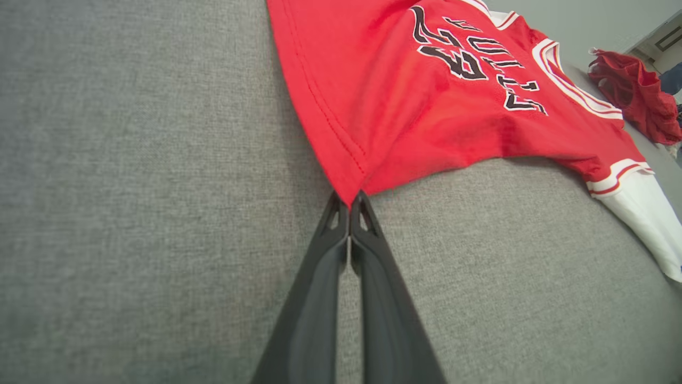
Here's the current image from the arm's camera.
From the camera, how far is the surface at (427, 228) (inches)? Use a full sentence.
The depth of the surface at (427, 228) is 5.6 in.
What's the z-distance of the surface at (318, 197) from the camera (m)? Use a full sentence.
The surface at (318, 197) has a depth from the camera of 0.127 m.
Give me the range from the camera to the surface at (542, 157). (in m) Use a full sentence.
The z-distance from the camera to the surface at (542, 157) is 0.214 m.
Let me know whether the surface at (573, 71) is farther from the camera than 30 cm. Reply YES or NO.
YES
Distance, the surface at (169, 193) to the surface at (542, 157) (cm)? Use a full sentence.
The vector from the surface at (169, 193) to the surface at (542, 157) has a length of 26.5 cm.
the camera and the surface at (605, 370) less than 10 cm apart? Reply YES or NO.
NO
